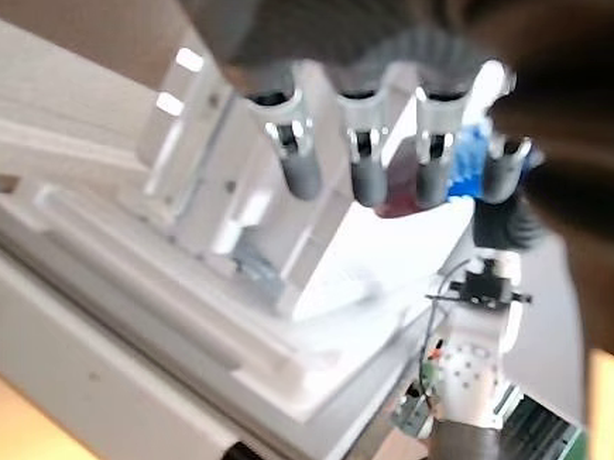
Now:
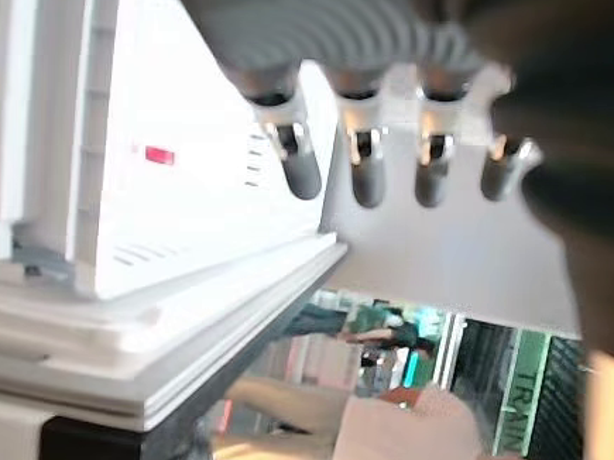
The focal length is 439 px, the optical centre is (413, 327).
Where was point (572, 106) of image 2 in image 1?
on the gripper
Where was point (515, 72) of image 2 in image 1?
on the gripper
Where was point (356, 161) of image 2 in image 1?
on the gripper
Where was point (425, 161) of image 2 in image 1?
on the gripper
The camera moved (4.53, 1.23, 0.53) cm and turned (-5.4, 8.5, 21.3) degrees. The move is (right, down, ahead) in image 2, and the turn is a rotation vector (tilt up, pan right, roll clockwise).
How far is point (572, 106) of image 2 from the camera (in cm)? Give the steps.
Same point in image 1: it moves with the camera, so can't triangulate
Depth ~ 5.4 cm
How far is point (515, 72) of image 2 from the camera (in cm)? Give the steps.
Same point in image 1: it moves with the camera, so can't triangulate
Depth ~ 5.8 cm
